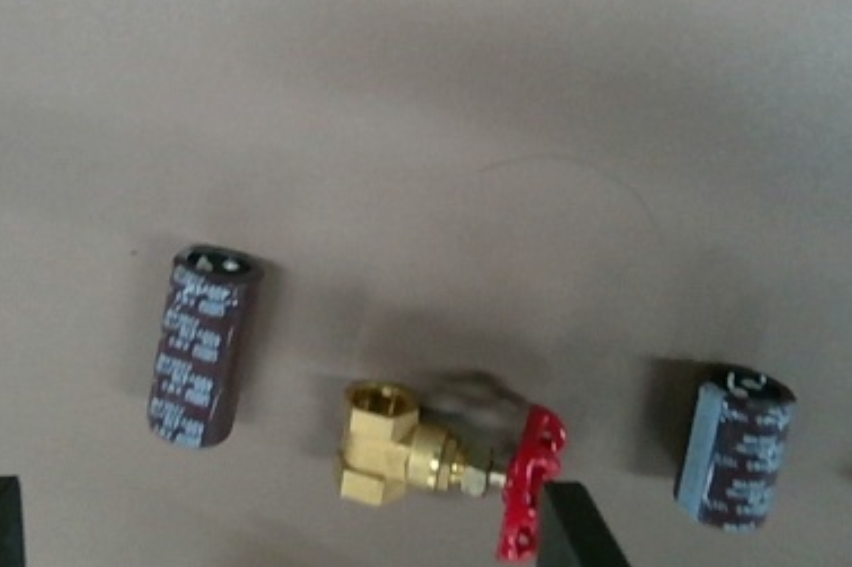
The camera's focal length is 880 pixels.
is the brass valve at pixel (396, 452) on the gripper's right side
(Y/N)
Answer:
Y
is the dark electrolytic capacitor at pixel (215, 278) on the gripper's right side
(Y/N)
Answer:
N
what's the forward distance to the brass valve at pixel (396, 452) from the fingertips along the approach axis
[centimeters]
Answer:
Around 12.3 cm forward.
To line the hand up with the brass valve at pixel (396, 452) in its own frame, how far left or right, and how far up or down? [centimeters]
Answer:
Shift 3.0 cm right and 3.3 cm down.
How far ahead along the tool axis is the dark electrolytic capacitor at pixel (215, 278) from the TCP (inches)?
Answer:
4.4 in in the pointing direction.
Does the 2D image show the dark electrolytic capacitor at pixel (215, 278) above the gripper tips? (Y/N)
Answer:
Y.
